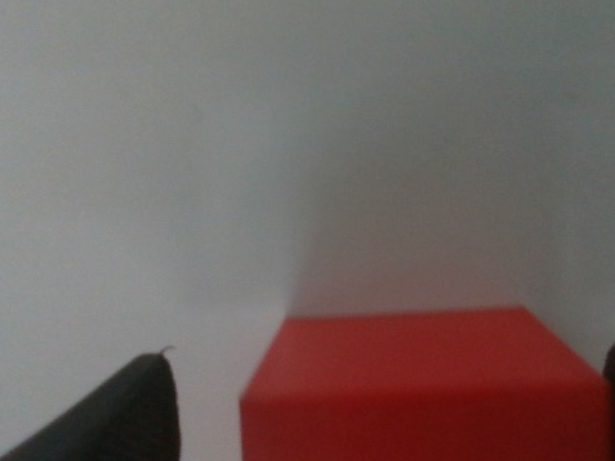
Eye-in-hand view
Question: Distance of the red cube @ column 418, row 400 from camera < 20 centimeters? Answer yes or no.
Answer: yes

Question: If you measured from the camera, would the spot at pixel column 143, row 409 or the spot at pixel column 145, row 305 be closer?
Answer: Looks like the spot at pixel column 143, row 409.

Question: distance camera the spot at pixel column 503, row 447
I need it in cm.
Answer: Estimated at 10 centimeters.

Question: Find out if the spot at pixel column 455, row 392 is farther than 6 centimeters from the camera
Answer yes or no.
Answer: yes

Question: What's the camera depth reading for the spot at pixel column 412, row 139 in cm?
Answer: The depth is 15 centimeters.

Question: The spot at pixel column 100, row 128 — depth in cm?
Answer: Approximately 16 centimeters.

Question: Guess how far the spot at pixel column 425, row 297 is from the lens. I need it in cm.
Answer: The spot at pixel column 425, row 297 sits about 15 centimeters away.

